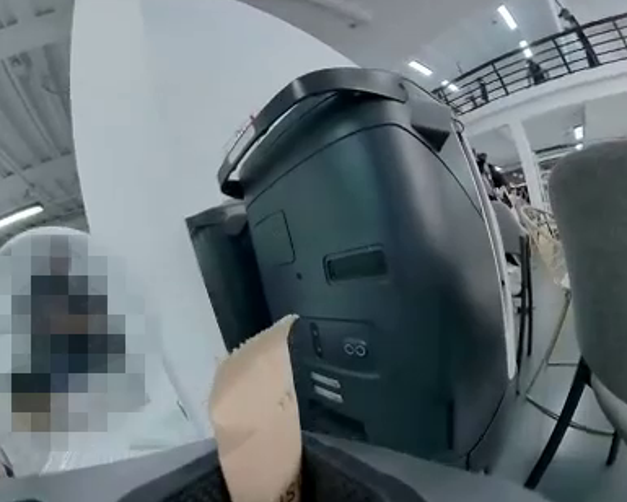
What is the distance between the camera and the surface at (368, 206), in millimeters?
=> 402
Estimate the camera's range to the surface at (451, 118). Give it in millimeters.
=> 431
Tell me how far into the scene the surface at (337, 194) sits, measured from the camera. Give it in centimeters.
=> 43
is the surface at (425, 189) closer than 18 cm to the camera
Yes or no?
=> No
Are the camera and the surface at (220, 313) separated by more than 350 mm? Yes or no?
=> Yes
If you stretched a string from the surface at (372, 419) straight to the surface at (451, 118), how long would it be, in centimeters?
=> 61
